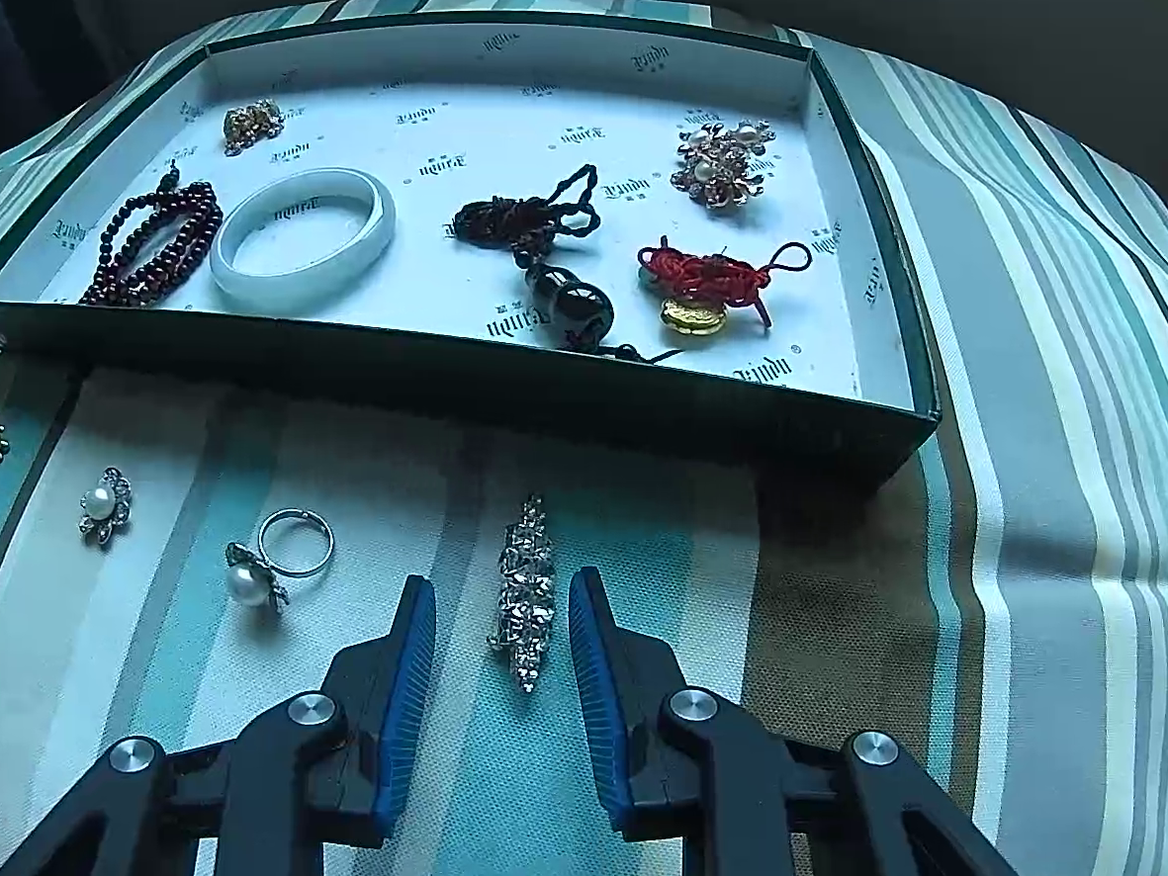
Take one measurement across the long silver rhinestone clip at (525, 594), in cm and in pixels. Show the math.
Actual span ≈ 4.2 cm
Edge pixels: (516, 682), (537, 495)
Span in pixels = √((537 − 516)² + (682 − 495)²) = 188 px
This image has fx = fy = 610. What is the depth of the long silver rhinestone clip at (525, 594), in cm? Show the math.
Depth = focal length × actual span ÷ span in pixels = 610 × 4.2 ÷ 188 = 13.6 cm
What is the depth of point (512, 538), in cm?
13.4
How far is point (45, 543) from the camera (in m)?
0.149
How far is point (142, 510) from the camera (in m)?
0.153
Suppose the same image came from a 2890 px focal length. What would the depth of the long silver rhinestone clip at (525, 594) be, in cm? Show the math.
Depth = focal length × actual span ÷ span in pixels = 2890 × 4.2 ÷ 188 = 64.6 cm
